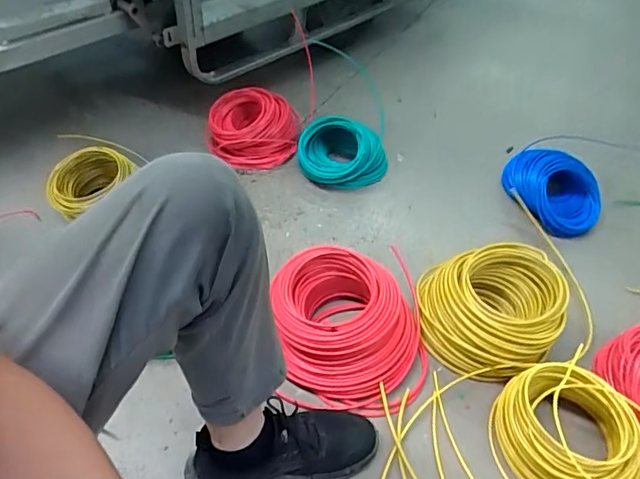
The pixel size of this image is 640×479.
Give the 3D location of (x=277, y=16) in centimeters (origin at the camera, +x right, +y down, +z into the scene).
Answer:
(-12.2, -64.1, 139.4)

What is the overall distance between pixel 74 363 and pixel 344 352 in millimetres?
482

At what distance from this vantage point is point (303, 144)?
3.985ft

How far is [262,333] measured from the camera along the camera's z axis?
21.18 inches

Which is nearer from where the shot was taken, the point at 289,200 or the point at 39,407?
the point at 39,407

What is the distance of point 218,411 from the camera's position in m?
0.566

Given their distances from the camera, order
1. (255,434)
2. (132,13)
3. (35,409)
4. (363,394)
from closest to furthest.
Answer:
(35,409) → (255,434) → (363,394) → (132,13)

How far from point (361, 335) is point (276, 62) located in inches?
38.23

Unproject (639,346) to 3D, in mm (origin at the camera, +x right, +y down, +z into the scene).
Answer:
(527, 176, 800)

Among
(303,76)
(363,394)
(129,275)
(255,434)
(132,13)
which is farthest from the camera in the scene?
(303,76)

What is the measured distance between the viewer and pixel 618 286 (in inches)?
39.94

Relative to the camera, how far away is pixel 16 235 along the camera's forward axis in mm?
1007

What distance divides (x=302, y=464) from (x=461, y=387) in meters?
0.306

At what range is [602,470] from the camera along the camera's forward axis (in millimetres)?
656

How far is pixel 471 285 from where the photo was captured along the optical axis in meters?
0.896

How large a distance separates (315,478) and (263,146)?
752 mm

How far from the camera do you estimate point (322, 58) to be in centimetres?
150.3

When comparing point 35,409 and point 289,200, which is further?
point 289,200

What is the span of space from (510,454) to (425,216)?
1.768 feet

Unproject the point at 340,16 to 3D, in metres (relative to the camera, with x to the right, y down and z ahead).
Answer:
(0.071, -0.762, 1.653)

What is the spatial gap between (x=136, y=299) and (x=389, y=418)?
0.549 meters

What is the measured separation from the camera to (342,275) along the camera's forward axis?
2.908ft

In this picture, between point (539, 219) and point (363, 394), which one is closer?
point (363, 394)
